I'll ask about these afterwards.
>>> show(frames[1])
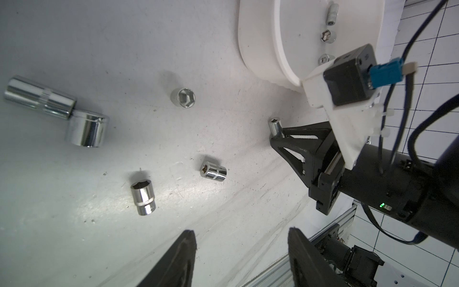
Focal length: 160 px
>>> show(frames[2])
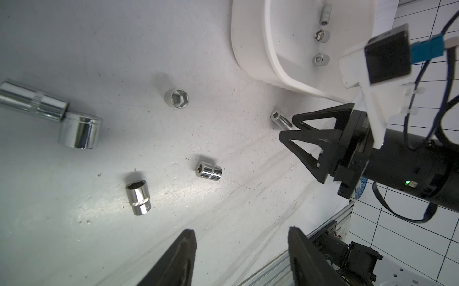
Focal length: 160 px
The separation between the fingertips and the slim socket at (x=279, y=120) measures 183 millimetres.
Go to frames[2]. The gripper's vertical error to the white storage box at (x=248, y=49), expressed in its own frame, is 93 millimetres up.
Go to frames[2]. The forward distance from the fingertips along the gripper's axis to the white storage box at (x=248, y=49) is 110 millimetres.
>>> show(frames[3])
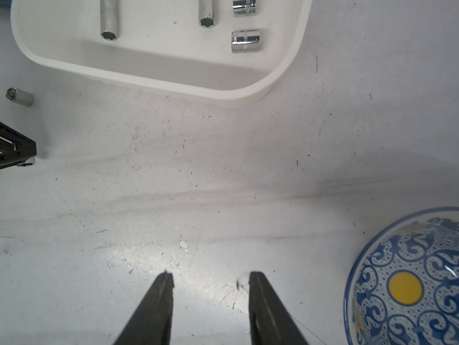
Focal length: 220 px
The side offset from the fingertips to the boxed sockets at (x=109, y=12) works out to 112 millimetres left.
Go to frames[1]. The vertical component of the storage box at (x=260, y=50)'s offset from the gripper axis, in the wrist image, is 92 millimetres up.
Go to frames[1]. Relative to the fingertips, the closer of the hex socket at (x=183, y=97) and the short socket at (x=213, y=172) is the short socket.
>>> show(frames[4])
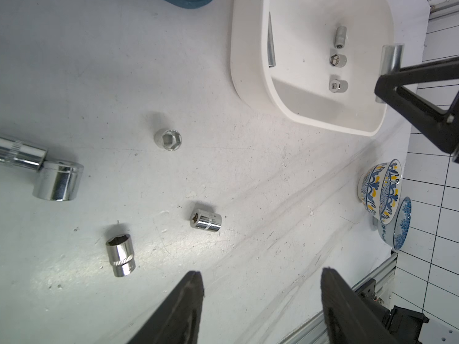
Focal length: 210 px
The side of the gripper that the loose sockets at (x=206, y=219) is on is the left.
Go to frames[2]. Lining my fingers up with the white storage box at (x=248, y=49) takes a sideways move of 12 millimetres right.
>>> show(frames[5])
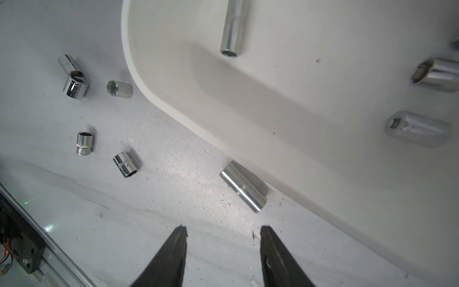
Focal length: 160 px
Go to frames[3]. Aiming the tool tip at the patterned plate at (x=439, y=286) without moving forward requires 169 millimetres right and 66 millimetres down.
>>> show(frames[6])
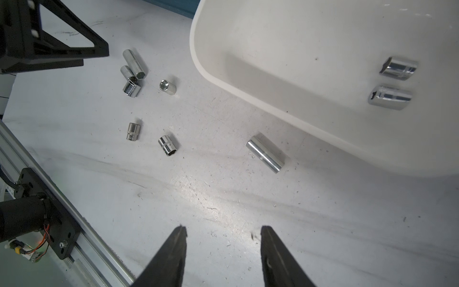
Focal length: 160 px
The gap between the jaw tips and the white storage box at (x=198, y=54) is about 160 millimetres.
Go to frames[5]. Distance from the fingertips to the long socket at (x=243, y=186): 66 millimetres.
